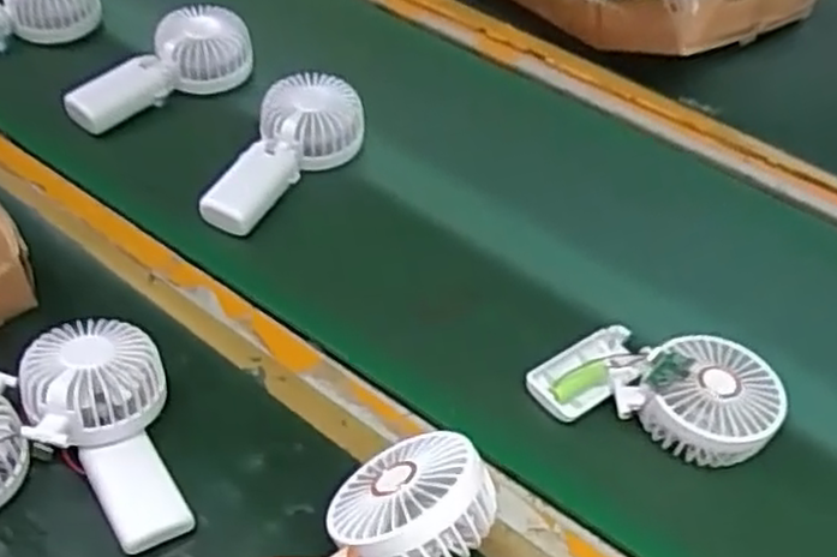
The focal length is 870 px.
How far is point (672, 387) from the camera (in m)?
0.564
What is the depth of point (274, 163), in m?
0.682
